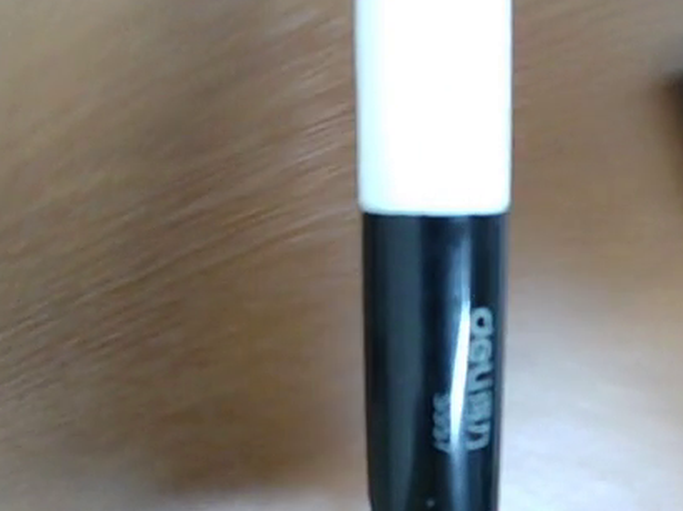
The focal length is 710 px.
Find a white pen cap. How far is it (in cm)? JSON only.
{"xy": [433, 55], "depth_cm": 6.0}
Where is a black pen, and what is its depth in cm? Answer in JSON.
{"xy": [432, 421], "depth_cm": 6.8}
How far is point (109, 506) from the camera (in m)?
0.121
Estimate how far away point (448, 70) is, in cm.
6.0
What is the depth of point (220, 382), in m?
0.124
